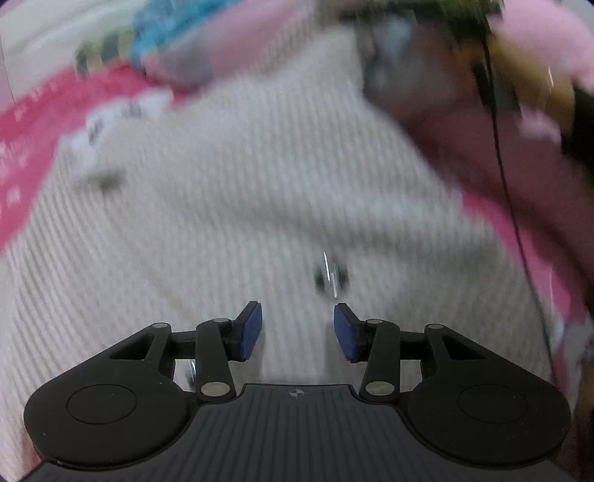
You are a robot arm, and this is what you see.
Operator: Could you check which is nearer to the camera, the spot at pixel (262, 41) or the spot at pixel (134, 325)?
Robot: the spot at pixel (134, 325)
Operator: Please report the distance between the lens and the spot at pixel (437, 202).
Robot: around 24.9 cm
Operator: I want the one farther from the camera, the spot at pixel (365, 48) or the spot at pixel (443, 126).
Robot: the spot at pixel (443, 126)
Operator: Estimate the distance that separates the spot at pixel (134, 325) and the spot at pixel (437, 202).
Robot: around 29.6 cm
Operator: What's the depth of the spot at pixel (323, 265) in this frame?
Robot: around 22.2 cm
